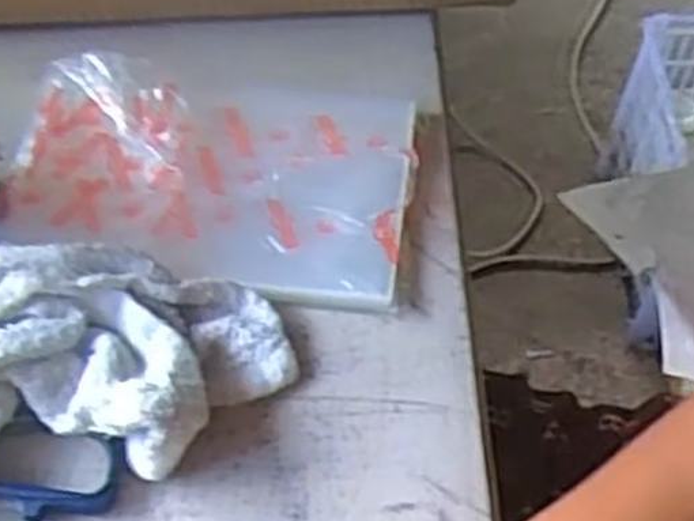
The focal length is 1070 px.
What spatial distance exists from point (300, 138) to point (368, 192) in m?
0.048

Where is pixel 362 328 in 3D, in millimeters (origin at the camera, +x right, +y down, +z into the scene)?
(6, 28, 439)

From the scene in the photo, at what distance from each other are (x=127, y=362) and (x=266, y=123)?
14.7cm

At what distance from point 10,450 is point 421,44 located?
11.42 inches

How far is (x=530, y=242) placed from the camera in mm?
1454

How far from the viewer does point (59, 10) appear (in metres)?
0.538

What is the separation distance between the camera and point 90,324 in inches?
16.88

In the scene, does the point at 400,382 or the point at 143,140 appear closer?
the point at 400,382

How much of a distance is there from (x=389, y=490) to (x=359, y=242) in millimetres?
111

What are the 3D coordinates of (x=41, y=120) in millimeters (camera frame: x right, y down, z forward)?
(-142, -65, 495)

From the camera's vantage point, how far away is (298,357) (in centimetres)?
42.9

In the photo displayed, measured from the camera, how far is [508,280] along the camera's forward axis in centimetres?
141.9

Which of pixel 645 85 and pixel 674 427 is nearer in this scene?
pixel 674 427

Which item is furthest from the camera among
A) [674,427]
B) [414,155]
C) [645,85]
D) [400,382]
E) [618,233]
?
[645,85]

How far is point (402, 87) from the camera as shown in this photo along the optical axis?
51.8cm

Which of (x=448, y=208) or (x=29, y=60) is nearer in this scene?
(x=448, y=208)

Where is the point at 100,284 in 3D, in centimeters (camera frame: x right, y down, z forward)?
(-9.9, 1.0, 42.4)

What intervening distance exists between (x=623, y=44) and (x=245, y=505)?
1515 millimetres

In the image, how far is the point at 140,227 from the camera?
0.461 m

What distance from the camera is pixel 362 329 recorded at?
1.440ft

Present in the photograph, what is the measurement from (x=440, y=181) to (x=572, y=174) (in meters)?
1.108

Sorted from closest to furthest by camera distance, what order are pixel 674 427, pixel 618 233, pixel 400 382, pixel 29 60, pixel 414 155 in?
pixel 674 427 → pixel 400 382 → pixel 414 155 → pixel 29 60 → pixel 618 233

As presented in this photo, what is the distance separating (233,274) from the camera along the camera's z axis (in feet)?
1.461
